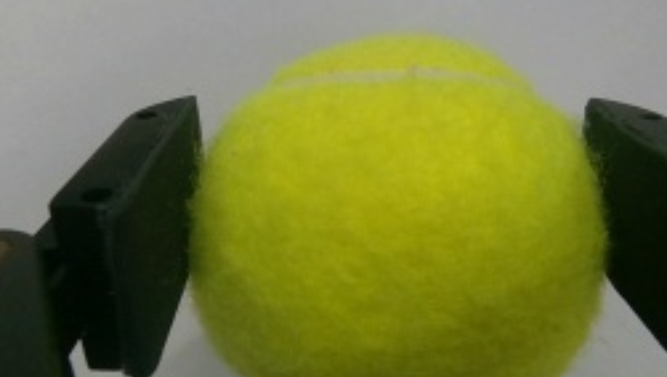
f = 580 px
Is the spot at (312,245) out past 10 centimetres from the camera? no
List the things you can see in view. A tennis ball and two black gripper fingers
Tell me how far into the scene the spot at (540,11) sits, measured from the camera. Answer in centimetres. 19.7 centimetres
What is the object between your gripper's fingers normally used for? Playing tennis
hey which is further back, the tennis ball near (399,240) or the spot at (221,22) the spot at (221,22)
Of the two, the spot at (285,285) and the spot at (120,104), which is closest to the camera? the spot at (285,285)
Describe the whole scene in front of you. A fuzzy yellow-green tennis ball with a pale seam near its top sits between my two black gripper fingers. The background is a plain, light grey surface with no other objects on it.
